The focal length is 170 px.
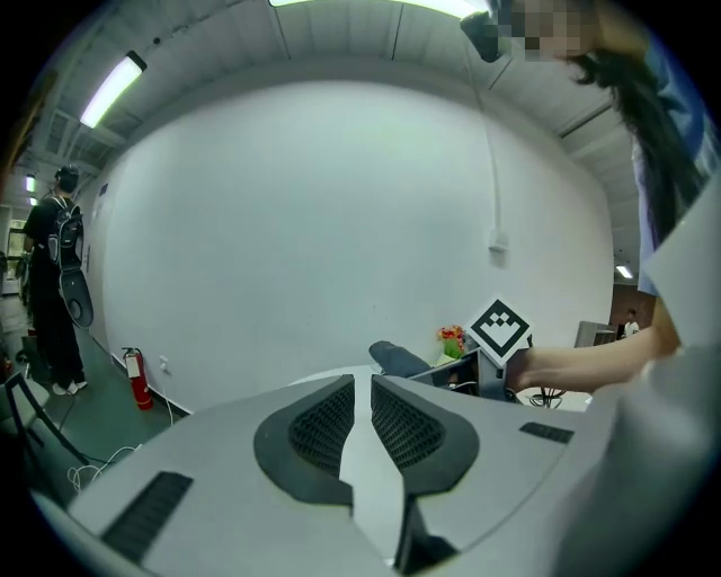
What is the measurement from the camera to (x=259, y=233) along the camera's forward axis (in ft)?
2.07

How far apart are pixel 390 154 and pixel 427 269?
1.728ft

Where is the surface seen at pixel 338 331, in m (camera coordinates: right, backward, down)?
(-0.096, -0.657, 0.158)

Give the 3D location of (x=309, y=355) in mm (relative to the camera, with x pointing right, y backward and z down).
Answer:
(-221, -661, 262)

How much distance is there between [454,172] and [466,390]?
851 mm

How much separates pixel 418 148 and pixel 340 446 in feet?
3.14

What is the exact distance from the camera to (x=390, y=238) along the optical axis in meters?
0.64

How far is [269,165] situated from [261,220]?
27.4 centimetres

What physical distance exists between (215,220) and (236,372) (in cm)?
73.4

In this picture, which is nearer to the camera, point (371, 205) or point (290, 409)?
point (290, 409)

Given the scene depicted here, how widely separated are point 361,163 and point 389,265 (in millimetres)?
451

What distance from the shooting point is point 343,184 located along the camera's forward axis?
623 millimetres

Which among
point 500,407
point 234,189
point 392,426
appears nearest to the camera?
point 500,407

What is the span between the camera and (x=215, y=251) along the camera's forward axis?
630 mm

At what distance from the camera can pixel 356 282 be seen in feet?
2.13

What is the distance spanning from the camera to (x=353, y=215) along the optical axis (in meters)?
0.63

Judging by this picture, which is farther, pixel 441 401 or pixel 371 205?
pixel 371 205

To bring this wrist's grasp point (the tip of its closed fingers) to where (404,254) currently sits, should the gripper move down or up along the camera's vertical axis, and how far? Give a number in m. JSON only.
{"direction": "up", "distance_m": 0.201}

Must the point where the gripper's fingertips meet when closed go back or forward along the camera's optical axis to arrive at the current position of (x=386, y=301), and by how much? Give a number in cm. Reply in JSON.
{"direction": "forward", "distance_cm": 54.5}

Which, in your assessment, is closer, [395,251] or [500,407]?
[500,407]

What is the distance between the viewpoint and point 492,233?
24.49 inches

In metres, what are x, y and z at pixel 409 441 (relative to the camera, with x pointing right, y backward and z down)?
(0.023, -0.068, 0.075)

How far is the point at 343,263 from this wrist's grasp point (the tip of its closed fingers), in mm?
564

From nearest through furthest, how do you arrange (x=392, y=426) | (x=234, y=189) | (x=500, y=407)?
(x=500, y=407), (x=392, y=426), (x=234, y=189)

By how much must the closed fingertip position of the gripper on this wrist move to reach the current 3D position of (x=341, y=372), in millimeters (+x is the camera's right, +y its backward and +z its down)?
(-79, -435, 220)

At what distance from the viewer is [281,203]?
24.56 inches

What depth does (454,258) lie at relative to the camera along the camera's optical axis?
65.0 centimetres
